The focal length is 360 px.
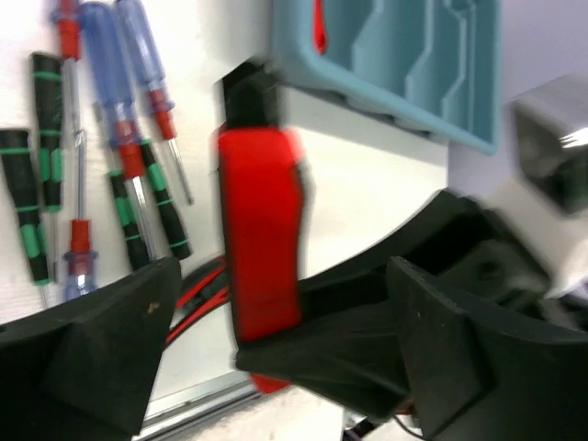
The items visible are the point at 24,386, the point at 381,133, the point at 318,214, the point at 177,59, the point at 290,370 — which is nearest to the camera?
the point at 24,386

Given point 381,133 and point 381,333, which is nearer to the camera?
point 381,333

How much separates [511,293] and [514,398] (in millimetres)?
70

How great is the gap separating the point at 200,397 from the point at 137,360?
0.241m

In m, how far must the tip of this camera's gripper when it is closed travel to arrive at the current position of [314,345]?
0.038

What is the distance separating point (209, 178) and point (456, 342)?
27.2 cm

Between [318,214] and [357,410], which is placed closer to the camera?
[357,410]

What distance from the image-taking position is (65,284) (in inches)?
9.47

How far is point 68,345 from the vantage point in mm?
78

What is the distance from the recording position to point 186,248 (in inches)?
11.53

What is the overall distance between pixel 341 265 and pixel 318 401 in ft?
1.031

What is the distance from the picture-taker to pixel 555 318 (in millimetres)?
131

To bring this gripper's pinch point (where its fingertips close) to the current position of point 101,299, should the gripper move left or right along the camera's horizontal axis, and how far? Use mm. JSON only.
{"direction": "left", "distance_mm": 47}

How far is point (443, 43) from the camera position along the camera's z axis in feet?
1.839

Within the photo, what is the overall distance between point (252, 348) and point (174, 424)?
20.3 centimetres

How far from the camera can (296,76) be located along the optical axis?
13.51 inches

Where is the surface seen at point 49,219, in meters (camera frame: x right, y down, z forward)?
(-0.163, -0.004, 0.234)

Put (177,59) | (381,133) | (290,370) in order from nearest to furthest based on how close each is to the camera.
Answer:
(290,370) → (177,59) → (381,133)

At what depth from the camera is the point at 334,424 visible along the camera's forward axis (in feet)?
1.490

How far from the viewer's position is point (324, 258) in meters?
0.442

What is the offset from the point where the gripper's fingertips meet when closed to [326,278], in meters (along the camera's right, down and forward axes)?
(0.021, 0.010, 0.026)

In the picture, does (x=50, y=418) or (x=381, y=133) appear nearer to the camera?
(x=50, y=418)

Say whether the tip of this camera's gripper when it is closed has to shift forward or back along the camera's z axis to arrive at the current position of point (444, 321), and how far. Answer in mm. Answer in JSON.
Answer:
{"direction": "back", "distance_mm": 56}

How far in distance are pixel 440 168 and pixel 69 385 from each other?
71.6 cm

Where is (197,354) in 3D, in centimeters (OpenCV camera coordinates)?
(-8.8, 11.4, 31.7)

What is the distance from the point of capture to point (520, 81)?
2.161 feet

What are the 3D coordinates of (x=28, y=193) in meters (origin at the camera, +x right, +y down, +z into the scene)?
(-0.164, -0.020, 0.216)
